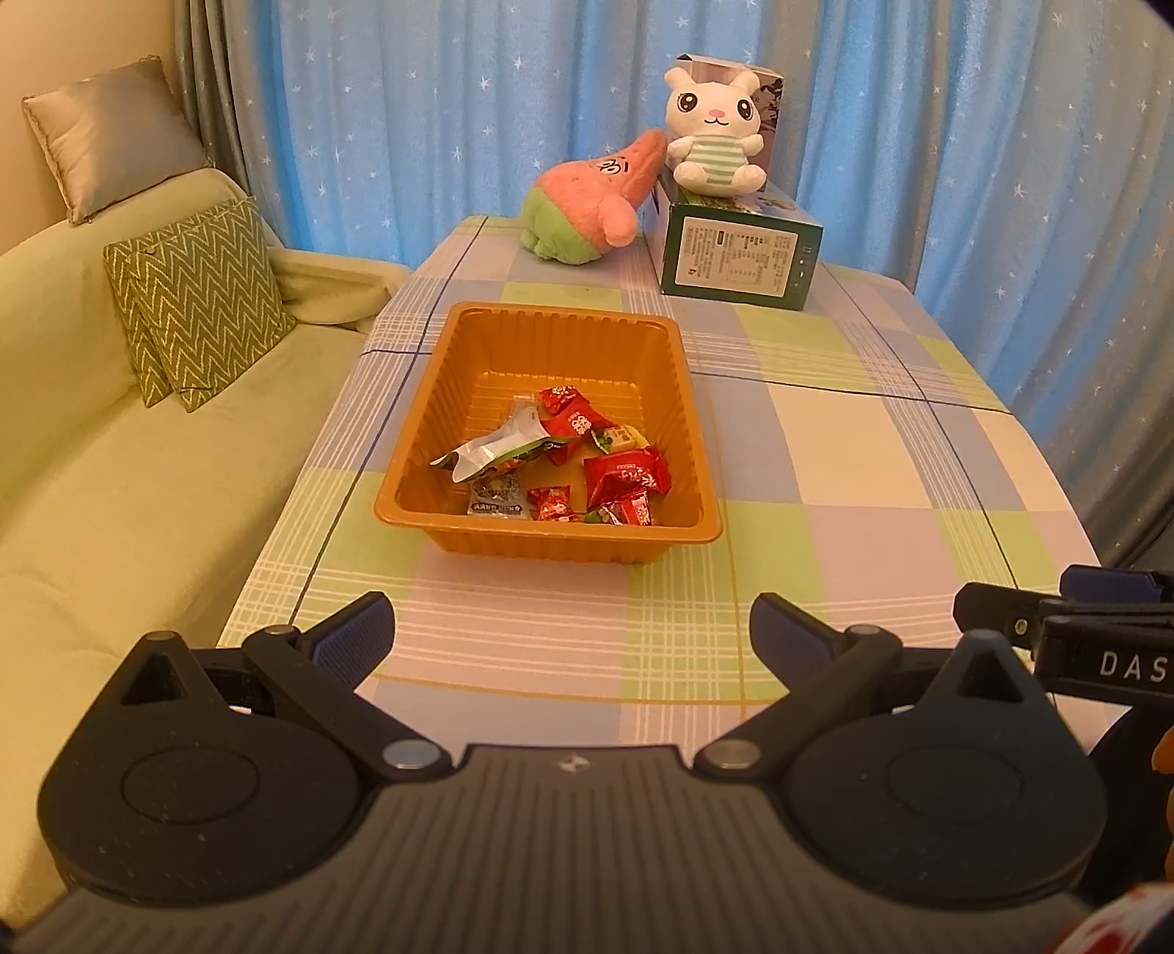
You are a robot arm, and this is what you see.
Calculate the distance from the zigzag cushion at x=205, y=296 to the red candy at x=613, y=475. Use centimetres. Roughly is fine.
105cm
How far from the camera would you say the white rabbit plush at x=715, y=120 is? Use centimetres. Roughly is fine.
57cm
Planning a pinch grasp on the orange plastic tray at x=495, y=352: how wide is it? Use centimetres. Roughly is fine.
21cm
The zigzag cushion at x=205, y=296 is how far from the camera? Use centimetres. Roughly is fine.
95cm
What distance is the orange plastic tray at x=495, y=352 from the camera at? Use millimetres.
526mm
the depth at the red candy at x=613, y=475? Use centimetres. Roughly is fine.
41cm
